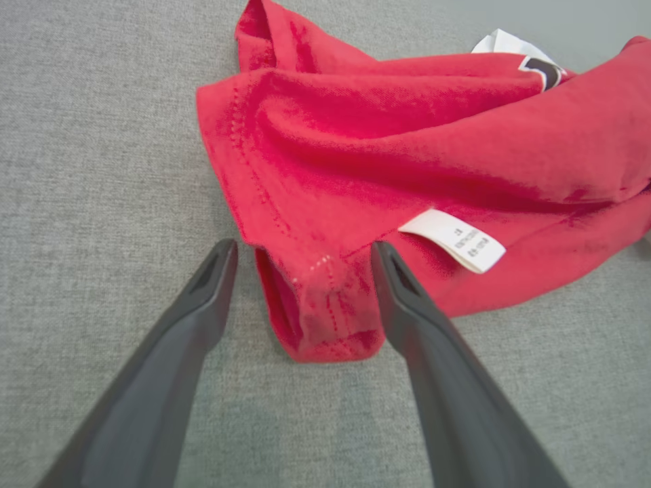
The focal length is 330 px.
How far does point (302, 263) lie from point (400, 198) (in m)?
0.063

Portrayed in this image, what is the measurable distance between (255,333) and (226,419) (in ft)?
0.098

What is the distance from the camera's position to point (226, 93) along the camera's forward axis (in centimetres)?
10.4

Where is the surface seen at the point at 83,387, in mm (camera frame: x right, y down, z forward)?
(-76, 45, 96)

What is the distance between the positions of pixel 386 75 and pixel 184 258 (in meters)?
0.108

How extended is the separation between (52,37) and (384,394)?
0.714 feet

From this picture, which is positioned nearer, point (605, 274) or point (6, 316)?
point (6, 316)

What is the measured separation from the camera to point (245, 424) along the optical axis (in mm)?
111

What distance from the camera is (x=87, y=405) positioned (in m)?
0.096

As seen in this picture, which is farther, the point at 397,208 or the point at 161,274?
the point at 397,208

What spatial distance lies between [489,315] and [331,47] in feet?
0.471

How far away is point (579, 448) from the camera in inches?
6.20

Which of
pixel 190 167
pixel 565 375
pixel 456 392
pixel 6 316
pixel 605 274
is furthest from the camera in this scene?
pixel 605 274

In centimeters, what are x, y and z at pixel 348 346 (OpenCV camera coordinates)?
(0.7, 3.4, 11.2)

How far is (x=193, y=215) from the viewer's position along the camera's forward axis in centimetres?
12.8

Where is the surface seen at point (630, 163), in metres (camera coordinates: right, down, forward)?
(0.152, -0.041, 0.174)

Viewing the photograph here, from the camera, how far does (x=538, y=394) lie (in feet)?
0.517

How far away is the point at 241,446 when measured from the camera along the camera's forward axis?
0.356 feet

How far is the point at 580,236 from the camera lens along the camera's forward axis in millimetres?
179

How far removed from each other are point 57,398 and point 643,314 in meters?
0.290

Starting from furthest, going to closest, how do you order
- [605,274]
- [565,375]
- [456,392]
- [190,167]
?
[605,274] → [565,375] → [190,167] → [456,392]

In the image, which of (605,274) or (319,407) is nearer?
(319,407)

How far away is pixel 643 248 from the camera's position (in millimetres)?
231
